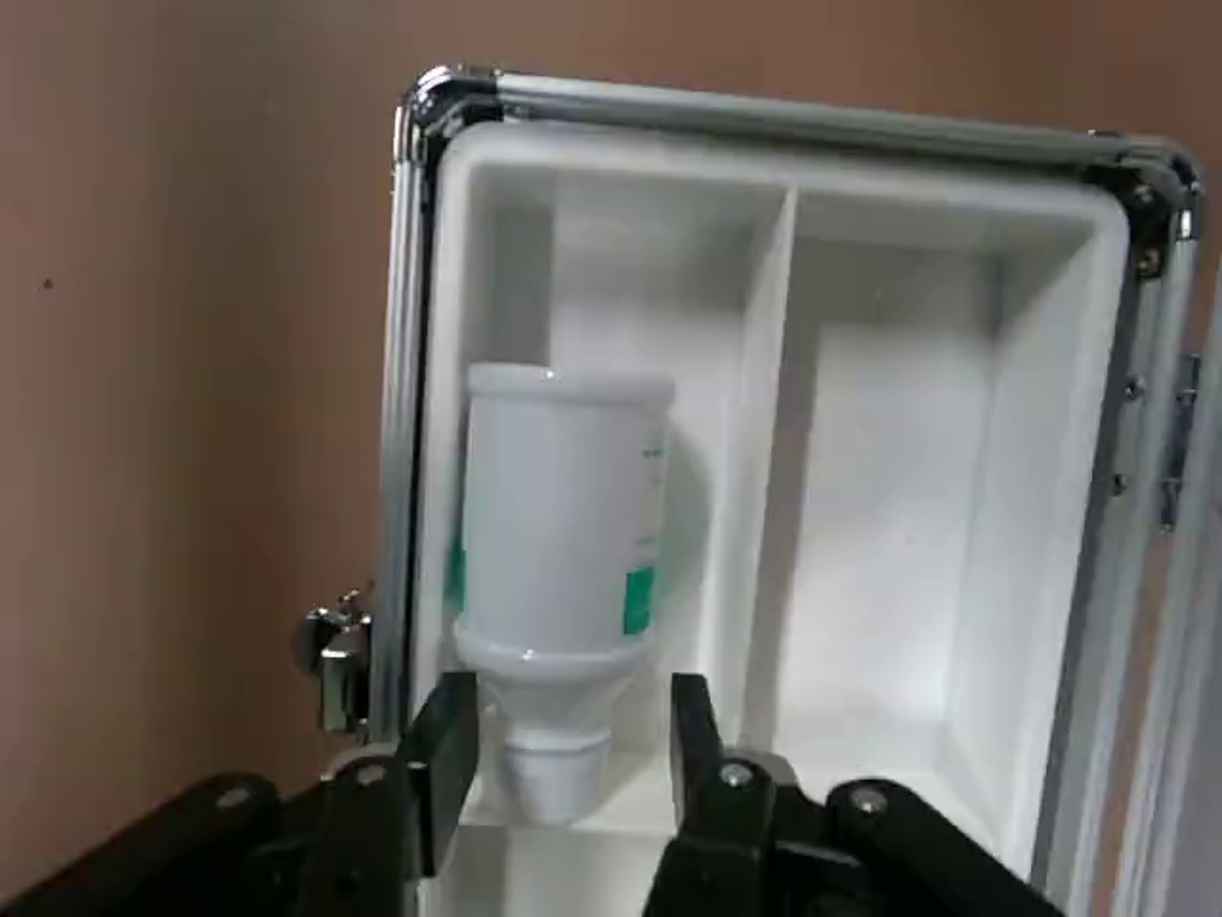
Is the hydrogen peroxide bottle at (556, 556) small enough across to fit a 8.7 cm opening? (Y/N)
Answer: Y
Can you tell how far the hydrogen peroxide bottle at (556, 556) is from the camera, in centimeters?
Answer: The hydrogen peroxide bottle at (556, 556) sits about 15 cm away.
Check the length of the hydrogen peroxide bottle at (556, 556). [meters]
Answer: 0.10 m or so.
